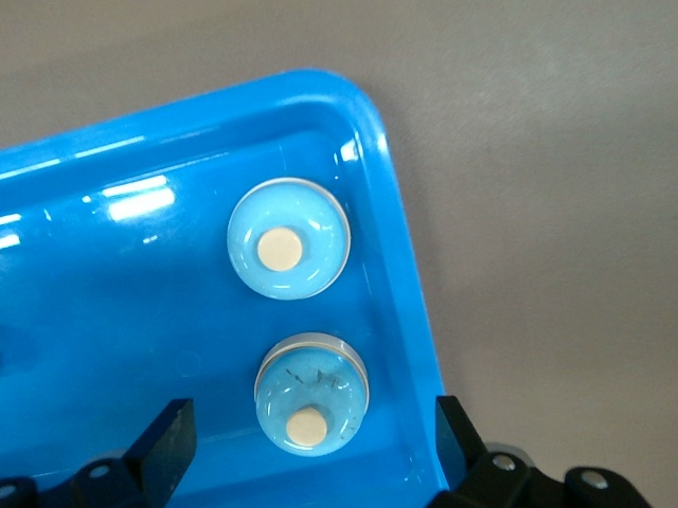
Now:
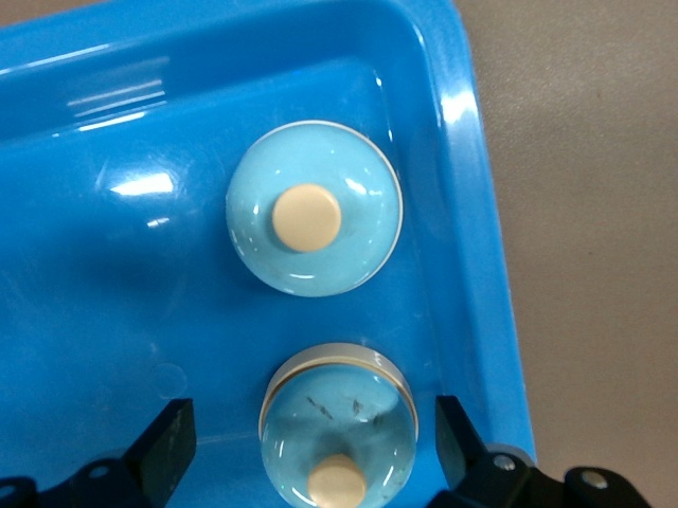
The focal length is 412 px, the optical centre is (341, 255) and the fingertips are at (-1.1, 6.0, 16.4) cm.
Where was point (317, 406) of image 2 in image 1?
[293, 375]
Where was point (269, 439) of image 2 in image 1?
[261, 402]
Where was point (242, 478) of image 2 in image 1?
[243, 437]
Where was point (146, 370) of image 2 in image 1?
[170, 357]
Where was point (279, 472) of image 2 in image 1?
[268, 424]
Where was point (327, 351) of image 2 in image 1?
[301, 338]
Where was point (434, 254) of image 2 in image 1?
[374, 266]
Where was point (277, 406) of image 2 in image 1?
[265, 378]
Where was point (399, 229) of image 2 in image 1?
[349, 249]
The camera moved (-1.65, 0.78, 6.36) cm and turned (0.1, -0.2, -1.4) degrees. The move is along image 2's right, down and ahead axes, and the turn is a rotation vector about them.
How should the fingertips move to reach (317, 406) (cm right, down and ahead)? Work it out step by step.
Match in image 1: (293, 375)
Lens distortion: small
Corrected for the turn = (293, 375) rotated by (-0.1, 0.2, 1.4) degrees = (292, 375)
Shift in y = 375 − 406 = -31 px
Pixels from centre = 375 − 255 = 120 px
Depth = (focal length × move down − pixels from centre × move ahead) / shift = (412 × 0.78 − 120 × 6.36) / (-31) = (321.36 − 763.2) / (-31) = -441.84 / (-31) = 14.3 cm
Right of the camera = (x − centre x) × depth / focal length = (317 − 341) × 14.3 / 412 = -0.8 cm
Down from the camera = (y − centre y) × depth / focal length = (406 − 255) × 14.3 / 412 = 5.2 cm
Offset = (right, down, depth) − fingertips = (-0.8, 5.2, 14.3) − (-1.1, 6.0, 16.4) = (0.3, -0.8, -2.1) cm
Between the fingers? yes
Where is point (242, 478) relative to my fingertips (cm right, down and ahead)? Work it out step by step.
Match in image 1: (243, 437)
Lens distortion: small
Corrected for the turn = (243, 437) rotated by (-0.1, 0.2, 1.4) degrees = (240, 435)
Shift in y = 435 − 478 = -43 px
Pixels from centre = 435 − 255 = 180 px
Depth = (focal length × move down − pixels from centre × move ahead) / shift = (412 × 0.78 − 180 × 6.36) / (-43) = (321.36 − 1144.8) / (-43) = -823.44 / (-43) = 19.1 cm
Right of the camera = (x − centre x) × depth / focal length = (242 − 341) × 19.1 / 412 = -4.6 cm
Down from the camera = (y − centre y) × depth / focal length = (478 − 255) × 19.1 / 412 = 10.3 cm
Offset = (right, down, depth) − fingertips = (-4.6, 10.3, 19.1) − (-1.1, 6.0, 16.4) = (-3.5, 4.3, 2.7) cm
Between the fingers? no
